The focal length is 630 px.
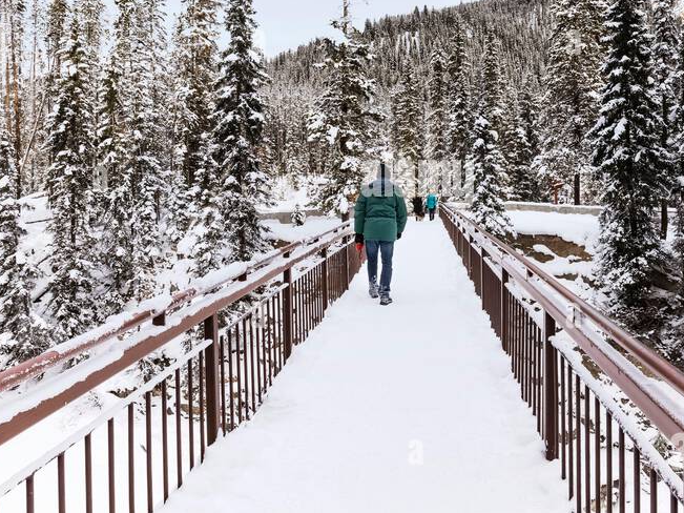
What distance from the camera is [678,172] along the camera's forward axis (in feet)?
69.4

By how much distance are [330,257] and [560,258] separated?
23.1 meters

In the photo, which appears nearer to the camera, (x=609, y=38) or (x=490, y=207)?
(x=609, y=38)

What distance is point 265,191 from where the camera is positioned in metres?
21.9

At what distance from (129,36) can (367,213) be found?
30.8 metres

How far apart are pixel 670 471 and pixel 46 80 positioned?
43510 mm

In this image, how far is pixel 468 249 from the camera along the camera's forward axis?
1394 cm

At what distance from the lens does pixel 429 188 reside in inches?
2937

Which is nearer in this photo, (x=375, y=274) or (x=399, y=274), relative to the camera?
(x=375, y=274)

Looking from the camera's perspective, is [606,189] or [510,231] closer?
[606,189]

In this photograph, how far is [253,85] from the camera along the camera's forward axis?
21.9m

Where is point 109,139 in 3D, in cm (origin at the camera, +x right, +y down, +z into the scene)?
(-939, -488, 2718)

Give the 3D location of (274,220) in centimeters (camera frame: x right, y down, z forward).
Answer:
(-353, -205, 3539)

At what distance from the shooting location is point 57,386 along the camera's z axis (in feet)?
8.67

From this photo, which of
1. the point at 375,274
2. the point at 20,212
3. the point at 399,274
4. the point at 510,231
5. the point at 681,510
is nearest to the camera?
the point at 681,510

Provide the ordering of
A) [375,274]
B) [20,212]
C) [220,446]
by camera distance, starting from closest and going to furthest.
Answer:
[220,446] < [375,274] < [20,212]

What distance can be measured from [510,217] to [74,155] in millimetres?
21372

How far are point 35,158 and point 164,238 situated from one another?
2327 centimetres

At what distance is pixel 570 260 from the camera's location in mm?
29913

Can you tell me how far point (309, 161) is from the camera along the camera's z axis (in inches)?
2794

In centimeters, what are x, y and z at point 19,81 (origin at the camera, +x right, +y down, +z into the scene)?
(-2253, -1251, 4742)

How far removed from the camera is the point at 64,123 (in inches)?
969

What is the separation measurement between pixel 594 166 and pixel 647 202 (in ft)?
7.17
